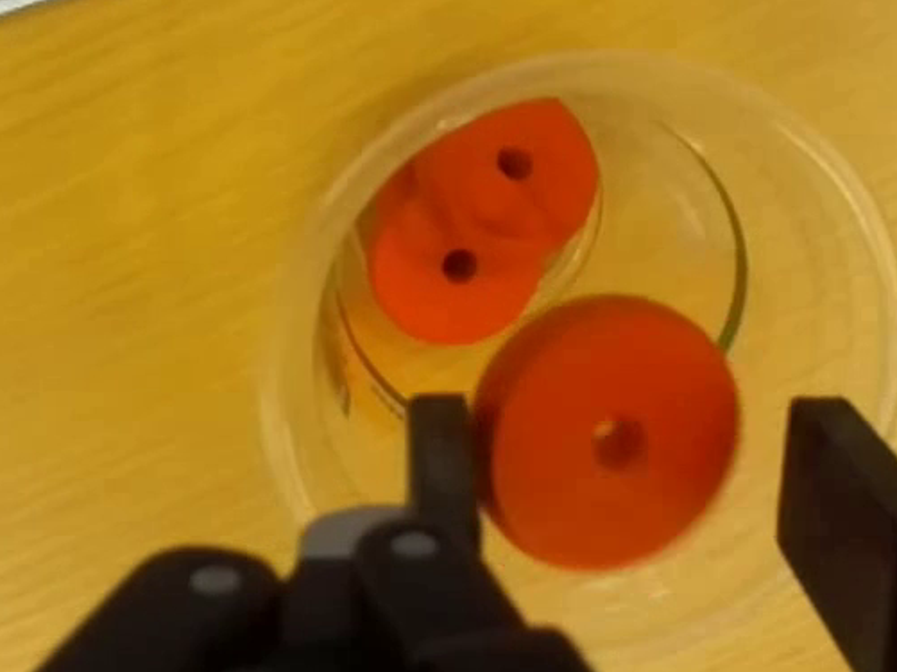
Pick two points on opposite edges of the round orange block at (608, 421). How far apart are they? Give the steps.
True span ≈ 3.6 cm
Edge pixels: (592, 297), (628, 564)
Span in the image = √((628 - 592)² + (564 - 297)²) = 269 px
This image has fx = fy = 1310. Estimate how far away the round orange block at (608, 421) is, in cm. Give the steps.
Distance from the camera = focal length × true span / span in the image = 1310 × 3.6 / 269 = 17.5 cm
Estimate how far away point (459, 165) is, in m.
0.263
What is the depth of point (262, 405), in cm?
30.1
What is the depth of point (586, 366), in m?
0.165
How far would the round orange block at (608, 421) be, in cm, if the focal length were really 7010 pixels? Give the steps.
Distance from the camera = focal length × true span / span in the image = 7010 × 3.6 / 269 = 93.8 cm
